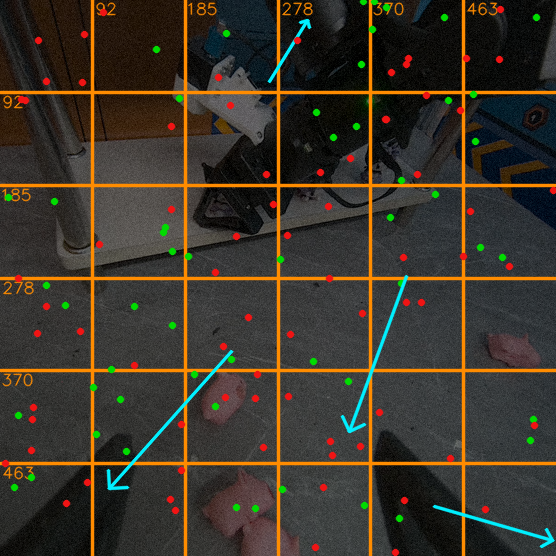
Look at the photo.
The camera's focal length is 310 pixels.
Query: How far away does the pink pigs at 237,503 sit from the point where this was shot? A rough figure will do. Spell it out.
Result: twenty-two centimetres
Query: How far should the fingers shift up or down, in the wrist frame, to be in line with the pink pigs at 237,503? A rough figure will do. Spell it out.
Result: down: fifteen centimetres
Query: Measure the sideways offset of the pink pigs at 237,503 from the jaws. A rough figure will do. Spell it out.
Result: left: one centimetre
